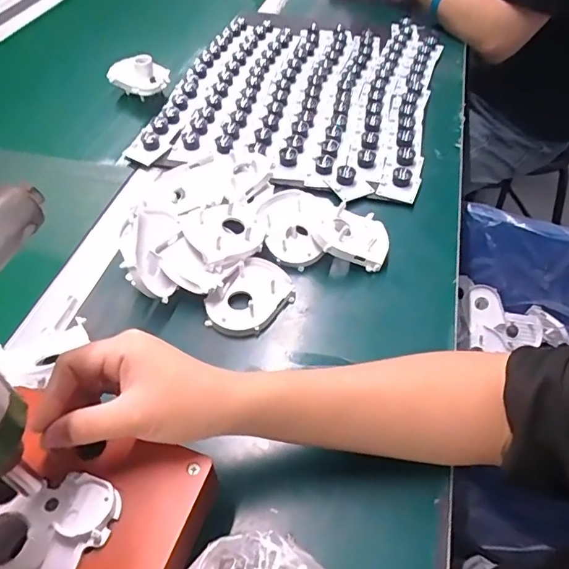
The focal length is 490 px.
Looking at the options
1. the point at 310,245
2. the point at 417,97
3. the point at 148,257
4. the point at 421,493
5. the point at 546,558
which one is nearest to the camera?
the point at 421,493

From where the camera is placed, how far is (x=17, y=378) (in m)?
0.367

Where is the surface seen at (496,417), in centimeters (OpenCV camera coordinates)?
(14.3, 8.9, 32.7)

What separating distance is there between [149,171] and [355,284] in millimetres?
291

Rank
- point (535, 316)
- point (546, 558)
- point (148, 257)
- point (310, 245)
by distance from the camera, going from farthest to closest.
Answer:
point (535, 316) → point (546, 558) → point (310, 245) → point (148, 257)

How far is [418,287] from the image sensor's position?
0.485 meters

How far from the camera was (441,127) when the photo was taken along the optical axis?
65.0 centimetres

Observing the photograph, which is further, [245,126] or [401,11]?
[401,11]

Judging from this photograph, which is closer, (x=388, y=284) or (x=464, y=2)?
(x=388, y=284)

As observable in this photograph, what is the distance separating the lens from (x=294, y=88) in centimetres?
69.7

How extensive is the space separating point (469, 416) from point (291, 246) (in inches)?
9.66

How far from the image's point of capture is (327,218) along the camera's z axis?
0.509 m

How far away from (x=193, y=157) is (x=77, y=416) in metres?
0.410

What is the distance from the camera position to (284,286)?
469 millimetres

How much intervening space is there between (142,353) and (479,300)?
0.714 m

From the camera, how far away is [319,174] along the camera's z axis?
1.890 feet

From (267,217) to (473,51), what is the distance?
56.8 centimetres

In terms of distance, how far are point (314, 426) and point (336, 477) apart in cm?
7.6

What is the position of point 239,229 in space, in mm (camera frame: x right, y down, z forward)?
(-46, -55, 487)

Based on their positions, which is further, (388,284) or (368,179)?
(368,179)

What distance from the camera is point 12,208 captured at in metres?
0.216

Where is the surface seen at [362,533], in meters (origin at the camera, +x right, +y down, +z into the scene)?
(0.056, 0.180, 0.352)

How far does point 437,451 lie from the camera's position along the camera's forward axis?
0.344 metres
